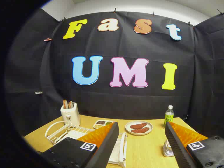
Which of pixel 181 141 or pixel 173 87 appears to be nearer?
pixel 181 141

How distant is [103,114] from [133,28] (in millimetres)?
1061

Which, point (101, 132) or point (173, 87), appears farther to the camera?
point (173, 87)

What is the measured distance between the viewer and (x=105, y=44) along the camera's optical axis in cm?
87.9

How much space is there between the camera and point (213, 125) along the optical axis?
0.414m

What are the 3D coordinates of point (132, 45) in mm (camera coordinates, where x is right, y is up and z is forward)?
(176, 431, 855)

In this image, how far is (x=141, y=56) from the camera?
2.790 feet

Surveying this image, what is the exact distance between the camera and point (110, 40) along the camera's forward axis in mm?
875

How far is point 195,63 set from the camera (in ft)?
2.521

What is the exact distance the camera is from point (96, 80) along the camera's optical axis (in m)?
0.895

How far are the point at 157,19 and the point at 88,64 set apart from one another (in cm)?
100.2

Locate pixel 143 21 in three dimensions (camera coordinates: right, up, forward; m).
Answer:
(0.282, 0.837, 0.833)

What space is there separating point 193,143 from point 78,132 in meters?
0.656

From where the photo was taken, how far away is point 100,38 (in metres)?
0.884

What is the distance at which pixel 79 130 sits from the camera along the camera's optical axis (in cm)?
59.0

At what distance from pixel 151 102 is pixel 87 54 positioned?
2.702ft

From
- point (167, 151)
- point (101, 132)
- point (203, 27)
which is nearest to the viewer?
point (101, 132)

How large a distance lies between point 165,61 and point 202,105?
68.8cm

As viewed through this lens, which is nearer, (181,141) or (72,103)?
(181,141)

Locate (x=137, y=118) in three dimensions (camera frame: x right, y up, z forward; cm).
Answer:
(23.1, -38.9, 86.5)

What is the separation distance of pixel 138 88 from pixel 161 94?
247mm

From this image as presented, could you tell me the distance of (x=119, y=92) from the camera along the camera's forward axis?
0.878 meters

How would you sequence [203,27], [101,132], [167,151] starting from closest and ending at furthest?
[101,132], [167,151], [203,27]
